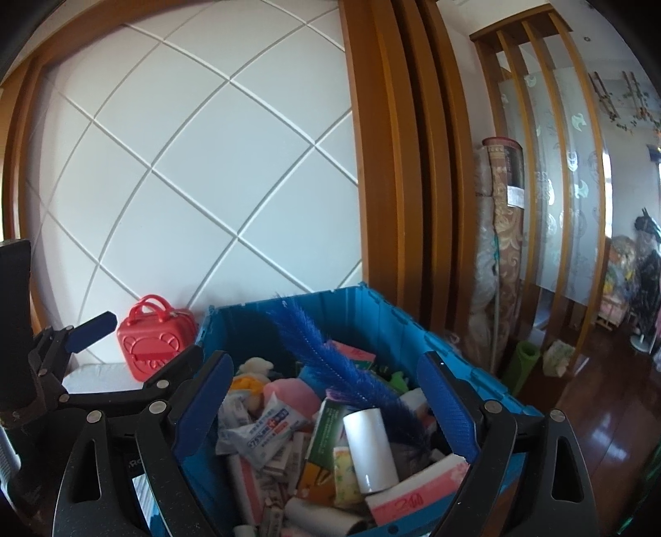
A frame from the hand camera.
- depth of point (324, 490)
(1) 10.5 cm
(2) 2.3 cm
(3) 4.9 cm
(4) 22.4 cm
- (4)
- distance point (301, 84) and point (169, 385)
(1) 98.9 cm
(2) 208.7 cm
- (1)
- How far is point (517, 228) located from point (147, 349)?
(1) 223.8 cm
(2) 154.5 cm
- (2)
- what depth is point (517, 228) at
(1) 61.8 cm
(2) 91.1 cm
- (2)
- What's the depth to point (301, 84)?
(1) 39.3 cm
(2) 72.1 cm
- (2)
- If I'm looking through this camera, how far away is point (147, 349)?
(1) 112.0 cm
(2) 22.0 cm
(3) 65.1 cm
(4) 37.8 cm
- (3)
- Tell me the distance between the camera and point (169, 385).
(1) 4.6 cm
(2) 6.8 cm
(3) 3.0 cm
(4) 10.2 cm
- (4)
